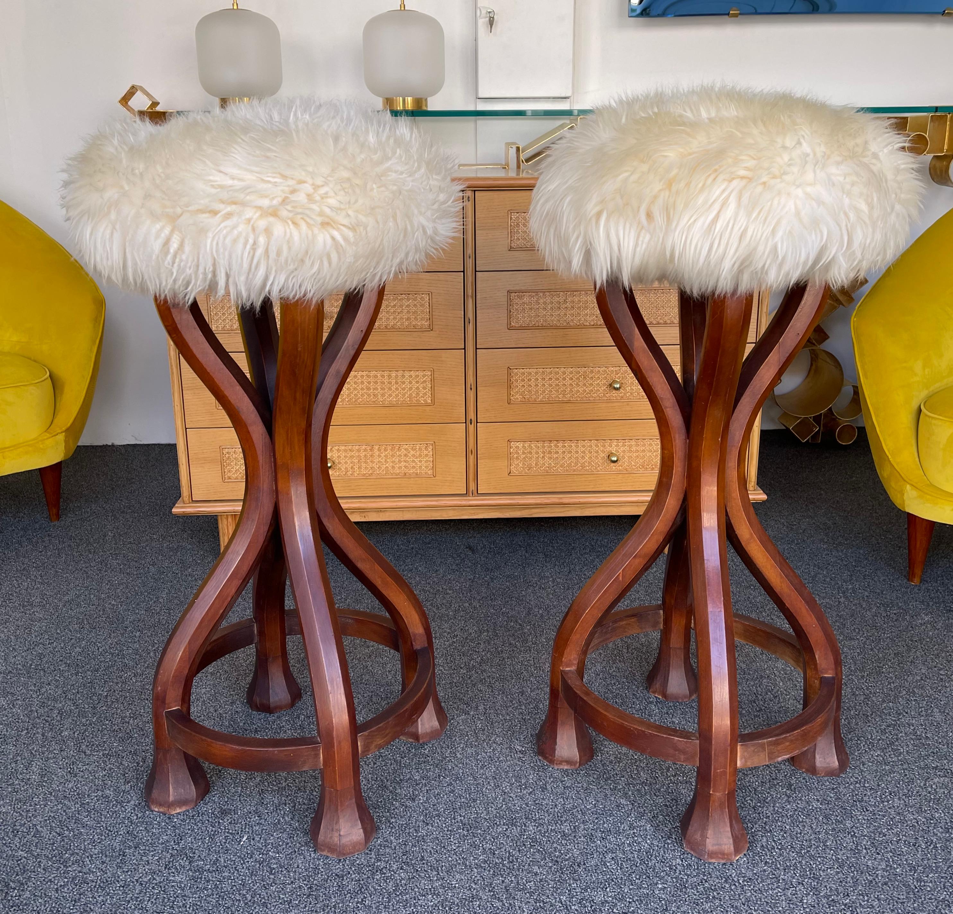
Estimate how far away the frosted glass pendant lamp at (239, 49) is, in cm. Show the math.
Edge pixels: (236, 0), (236, 97)
True size ≈ 25.6 cm
Size in the image = 97 − 0 = 97 px
Focal length ≈ 860 px
Distance from the camera = focal length × true size / size in the image = 860 × 25.6 / 97 = 227.0 cm
